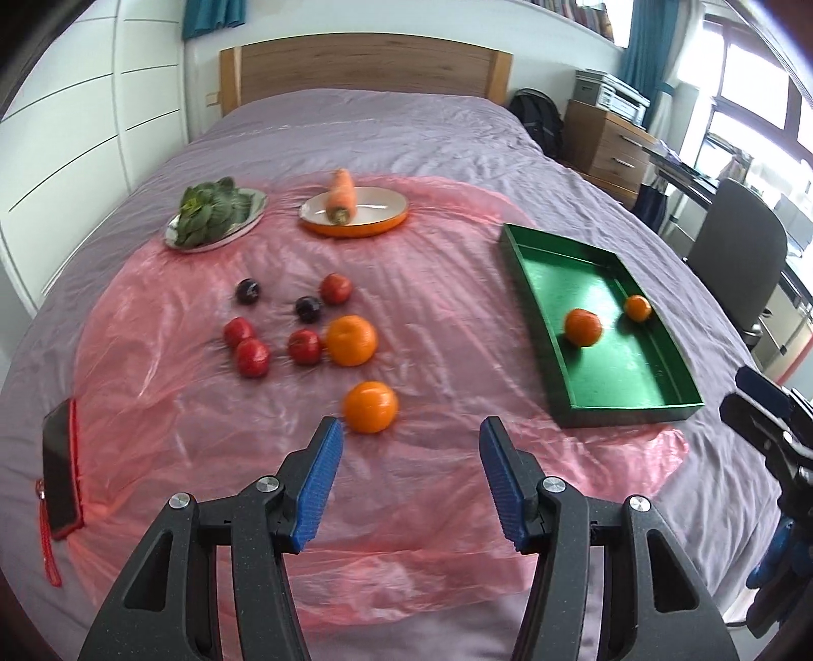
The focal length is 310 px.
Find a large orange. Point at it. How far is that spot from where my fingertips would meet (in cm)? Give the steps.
Where the fingertips would meet: at (407, 424), depth: about 13.1 cm
Large orange: at (351, 340), depth: about 26.3 cm
Forward = object depth - fingertip depth = 26.3 - 13.1 = 13.2 cm
Right of the fingertips: about -4.8 cm
Down from the fingertips: about -3.7 cm
Distance = sqrt(forward^2 + right^2 + down^2) = sqrt(13.2^2 + (-4.8)^2 + (-3.7)^2) = 14.5 cm
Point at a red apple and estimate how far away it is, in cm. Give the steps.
Position in the image: (337, 288)
Opposite edges: (328, 304), (342, 276)
Span in the image = sqrt((342 - 328)^2 + (304 - 276)^2) = 31 px
Physical span: about 3.2 cm
Depth = focal length * physical span / span in the image = 310 * 3.2 / 31 = 32.0 cm
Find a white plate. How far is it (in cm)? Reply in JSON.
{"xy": [238, 230], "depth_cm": 38.9}
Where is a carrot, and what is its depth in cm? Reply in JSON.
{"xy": [340, 210], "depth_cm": 40.0}
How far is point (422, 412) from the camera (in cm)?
24.1
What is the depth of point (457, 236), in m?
0.40
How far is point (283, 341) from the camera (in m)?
0.28
